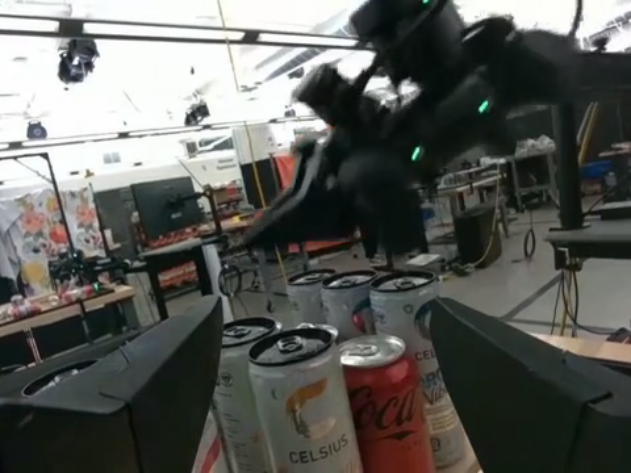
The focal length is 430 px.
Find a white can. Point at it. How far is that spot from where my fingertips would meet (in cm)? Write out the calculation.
Where the fingertips would meet: at (328, 314), depth ≈ 11.0 cm
White can: at (296, 401), depth ≈ 23.8 cm
Forward = object depth - fingertip depth = 23.8 - 11.0 = 12.8 cm
Right of the fingertips ≈ -0.6 cm
Down from the fingertips ≈ 7.1 cm
Distance = sqrt(forward^2 + right^2 + down^2) = sqrt(12.8^2 + (-0.6)^2 + 7.1^2) = 14.6 cm
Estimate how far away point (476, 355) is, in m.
0.084
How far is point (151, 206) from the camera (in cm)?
310.8
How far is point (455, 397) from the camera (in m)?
0.093
